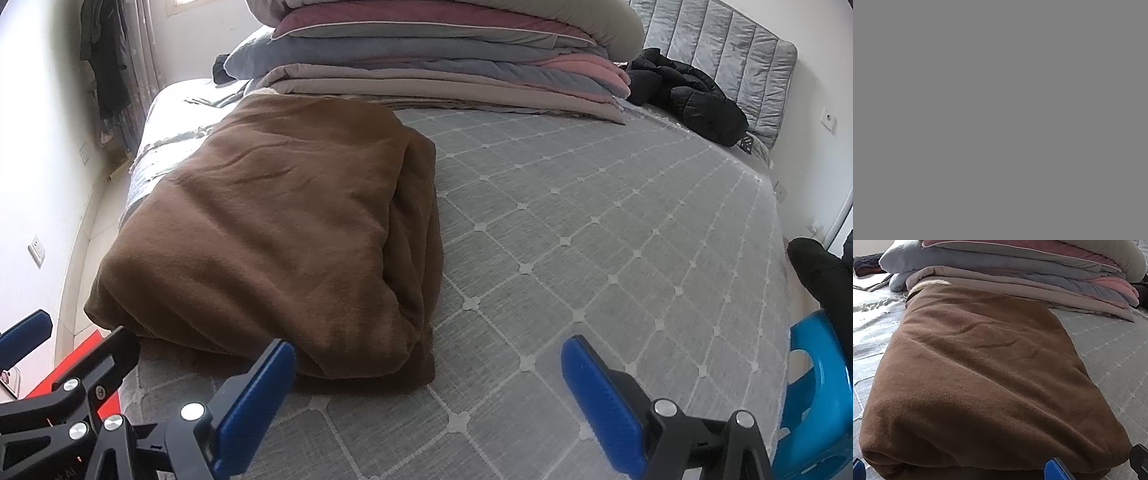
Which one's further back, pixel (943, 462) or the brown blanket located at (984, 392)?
The brown blanket located at (984, 392).

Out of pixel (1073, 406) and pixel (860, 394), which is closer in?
Pixel (1073, 406).

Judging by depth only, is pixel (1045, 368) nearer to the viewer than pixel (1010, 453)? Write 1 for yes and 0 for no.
0

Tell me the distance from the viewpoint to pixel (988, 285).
About 23.9 inches.

